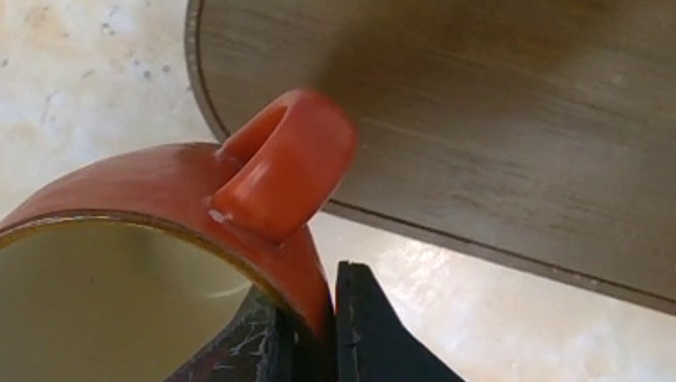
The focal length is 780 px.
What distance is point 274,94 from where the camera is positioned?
0.234 meters

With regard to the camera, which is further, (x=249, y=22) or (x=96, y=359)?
(x=249, y=22)

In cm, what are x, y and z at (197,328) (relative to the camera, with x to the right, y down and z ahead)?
(-2.7, 2.6, 14.9)

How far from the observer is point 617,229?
0.229 m

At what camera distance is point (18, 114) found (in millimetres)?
283

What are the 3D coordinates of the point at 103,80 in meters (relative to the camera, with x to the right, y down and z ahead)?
(-0.082, -0.039, 0.272)

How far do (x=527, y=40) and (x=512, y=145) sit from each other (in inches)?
1.21

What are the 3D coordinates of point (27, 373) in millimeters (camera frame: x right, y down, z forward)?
(-53, 31, 134)

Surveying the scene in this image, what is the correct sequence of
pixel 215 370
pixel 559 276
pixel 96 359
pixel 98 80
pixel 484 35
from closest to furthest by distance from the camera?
pixel 215 370 → pixel 96 359 → pixel 484 35 → pixel 559 276 → pixel 98 80

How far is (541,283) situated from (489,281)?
0.018 meters

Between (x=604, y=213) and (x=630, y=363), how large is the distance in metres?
0.074

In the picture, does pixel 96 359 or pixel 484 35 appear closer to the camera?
pixel 96 359

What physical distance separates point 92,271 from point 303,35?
0.111 meters

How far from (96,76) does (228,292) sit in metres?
0.151

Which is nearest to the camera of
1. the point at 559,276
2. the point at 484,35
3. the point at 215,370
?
the point at 215,370

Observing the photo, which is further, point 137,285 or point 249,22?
point 249,22

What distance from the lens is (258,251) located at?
0.360 ft

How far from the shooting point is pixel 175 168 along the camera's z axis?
0.122 meters

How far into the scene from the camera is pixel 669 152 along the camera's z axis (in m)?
0.218

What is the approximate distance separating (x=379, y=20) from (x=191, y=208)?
124 mm

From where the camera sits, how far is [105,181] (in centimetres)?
12.1

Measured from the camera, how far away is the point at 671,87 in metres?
0.212

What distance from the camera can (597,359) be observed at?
0.903 ft
